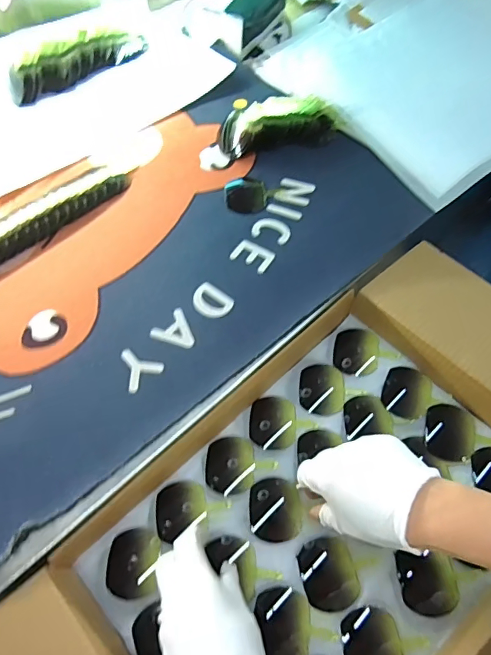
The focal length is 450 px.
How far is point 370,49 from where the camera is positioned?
2.179 ft

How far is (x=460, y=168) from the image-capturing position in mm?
562

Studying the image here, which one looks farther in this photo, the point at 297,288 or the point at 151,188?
the point at 151,188

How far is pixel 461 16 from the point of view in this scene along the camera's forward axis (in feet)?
2.246

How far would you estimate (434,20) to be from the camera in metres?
0.683

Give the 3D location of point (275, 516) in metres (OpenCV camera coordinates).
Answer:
(0.031, 0.199, 0.477)

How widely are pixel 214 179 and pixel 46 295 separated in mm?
243

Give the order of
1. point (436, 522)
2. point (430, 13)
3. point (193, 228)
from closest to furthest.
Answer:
point (436, 522) → point (193, 228) → point (430, 13)

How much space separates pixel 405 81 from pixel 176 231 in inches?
15.70

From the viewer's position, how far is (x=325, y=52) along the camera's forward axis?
2.207 feet

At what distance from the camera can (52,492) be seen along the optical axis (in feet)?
1.281

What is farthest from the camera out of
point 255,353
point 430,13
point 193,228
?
point 430,13

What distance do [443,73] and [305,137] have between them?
0.757 ft

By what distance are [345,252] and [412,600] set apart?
0.359 metres

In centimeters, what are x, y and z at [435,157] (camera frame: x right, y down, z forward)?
(23.8, -21.3, 57.0)

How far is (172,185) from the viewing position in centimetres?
55.9

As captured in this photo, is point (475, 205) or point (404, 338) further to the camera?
point (475, 205)

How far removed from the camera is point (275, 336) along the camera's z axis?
462mm

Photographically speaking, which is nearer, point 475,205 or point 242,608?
point 242,608

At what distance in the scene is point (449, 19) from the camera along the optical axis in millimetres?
681

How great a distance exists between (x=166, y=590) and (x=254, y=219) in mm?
384

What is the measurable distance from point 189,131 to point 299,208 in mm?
196

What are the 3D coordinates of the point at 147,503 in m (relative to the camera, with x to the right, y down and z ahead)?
(-0.095, 0.171, 0.441)
